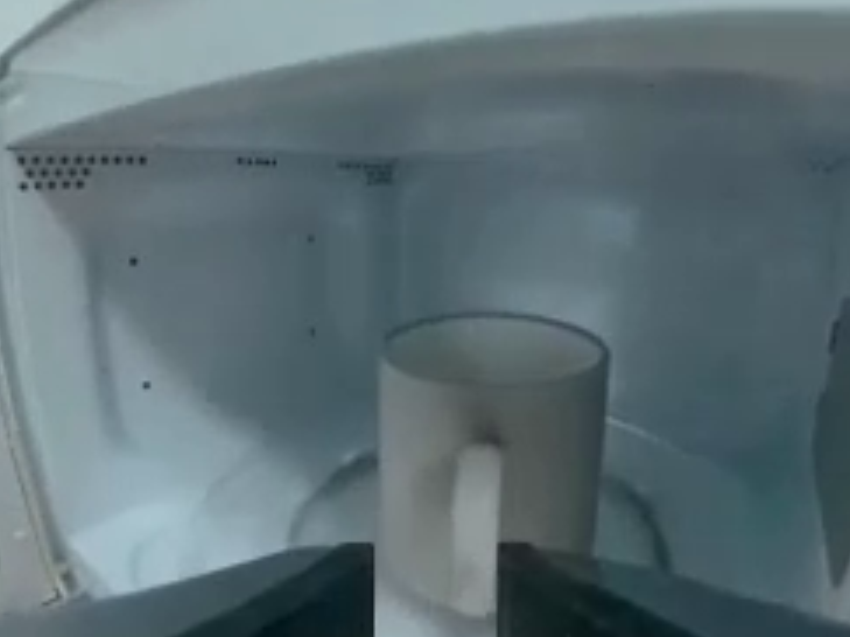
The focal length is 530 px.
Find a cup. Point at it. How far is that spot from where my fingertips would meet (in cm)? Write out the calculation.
Where the fingertips would meet: pixel (403, 537), depth ~ 10.7 cm
Cup: pixel (487, 404), depth ~ 15.0 cm
Ahead = object depth - fingertip depth = 15.0 - 10.7 = 4.3 cm
Right of the fingertips ~ 2.2 cm
Down from the fingertips ~ -2.0 cm
Total distance = sqrt(ahead**2 + right**2 + down**2) = sqrt(4.3**2 + 2.2**2 + (-2.0)**2) = 5.2 cm
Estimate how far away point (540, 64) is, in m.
0.075
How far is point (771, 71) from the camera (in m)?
0.069
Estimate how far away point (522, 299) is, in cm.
36.1
